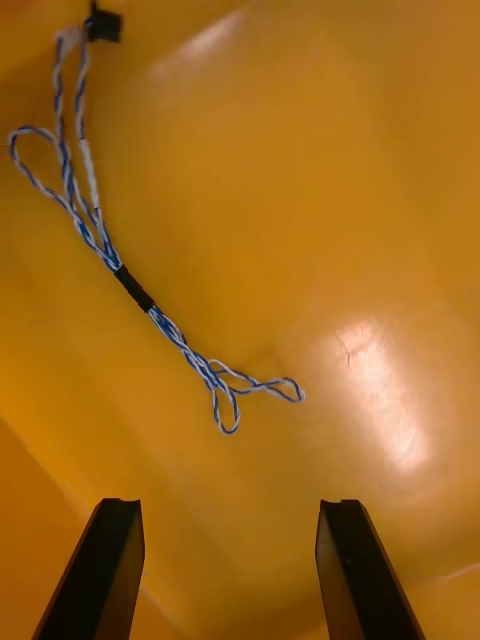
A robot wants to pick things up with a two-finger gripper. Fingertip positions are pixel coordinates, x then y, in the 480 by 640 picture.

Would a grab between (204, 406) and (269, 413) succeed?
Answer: Yes

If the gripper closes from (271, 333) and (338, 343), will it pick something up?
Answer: No

